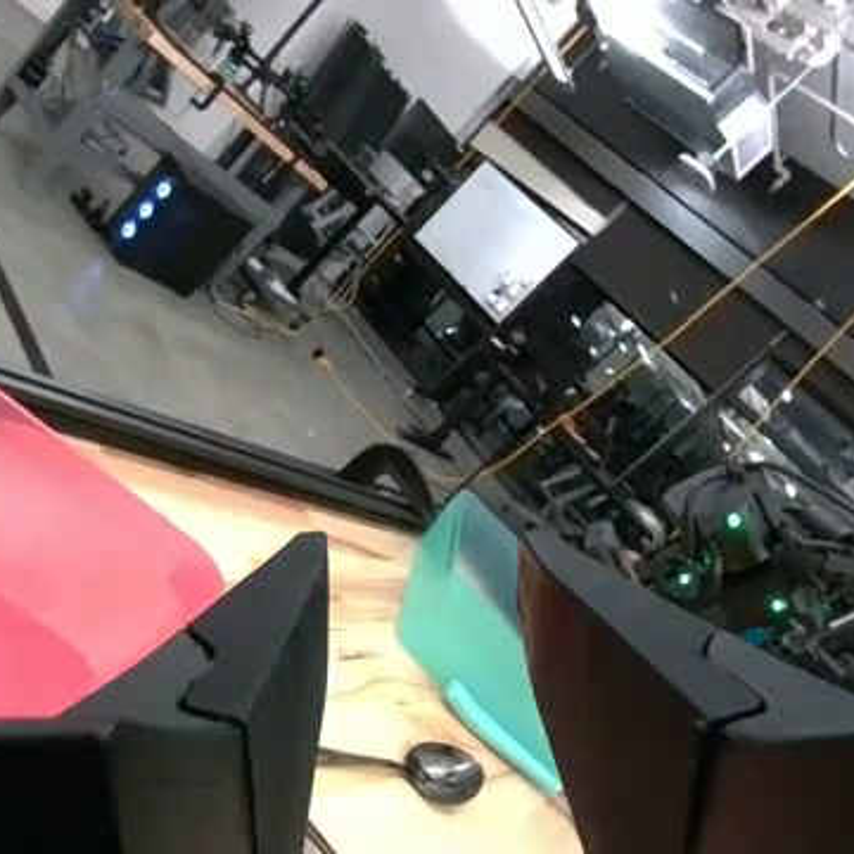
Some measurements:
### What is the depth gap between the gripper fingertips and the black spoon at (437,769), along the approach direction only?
25 cm

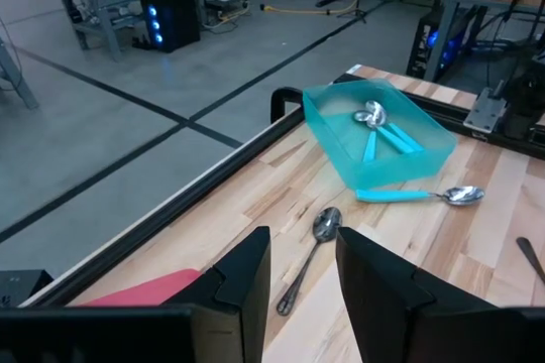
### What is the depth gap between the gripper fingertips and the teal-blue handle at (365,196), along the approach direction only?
37 cm

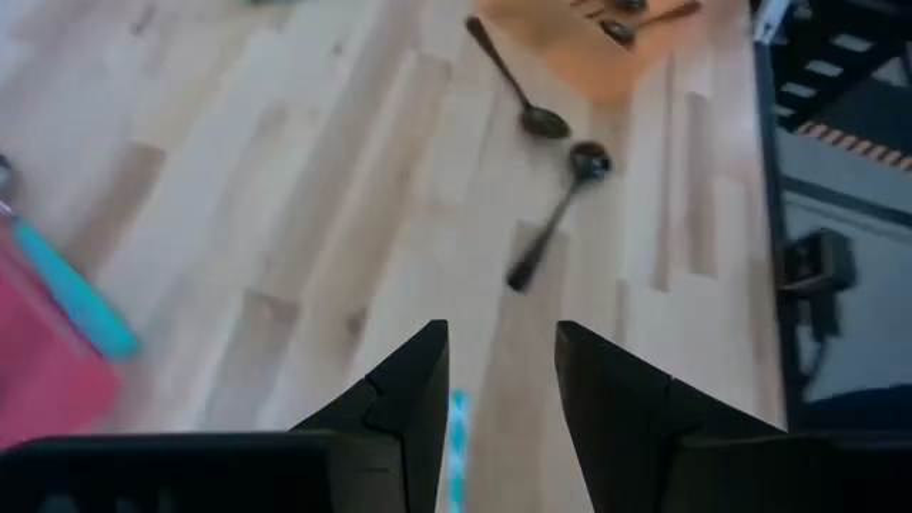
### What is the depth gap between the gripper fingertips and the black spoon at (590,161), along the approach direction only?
31 cm

